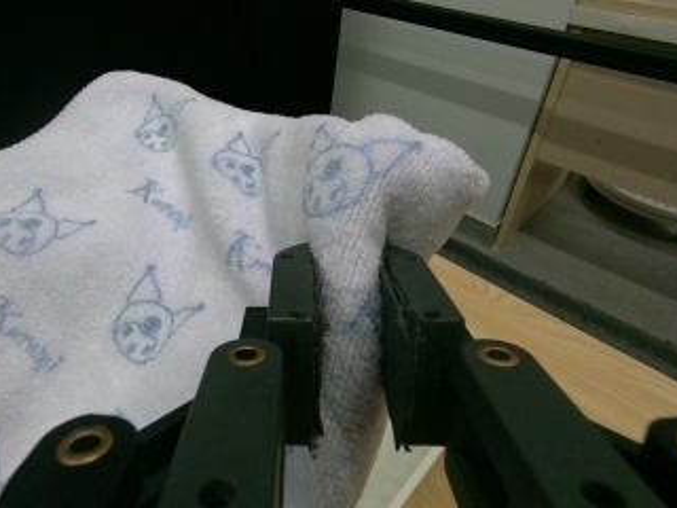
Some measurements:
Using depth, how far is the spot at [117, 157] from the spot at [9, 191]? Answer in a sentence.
The spot at [117, 157] and the spot at [9, 191] are 1.4 inches apart.
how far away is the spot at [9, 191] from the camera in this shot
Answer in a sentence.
The range from the camera to the spot at [9, 191] is 5.2 inches.
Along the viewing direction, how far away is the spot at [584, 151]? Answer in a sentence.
The camera is separated from the spot at [584, 151] by 50.2 inches.
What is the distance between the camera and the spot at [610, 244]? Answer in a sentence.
The spot at [610, 244] appears at a camera distance of 63.0 inches.
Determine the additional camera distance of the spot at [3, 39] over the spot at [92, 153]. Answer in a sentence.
Along the optical axis, the spot at [3, 39] is offset behind the spot at [92, 153] by 23.6 inches.
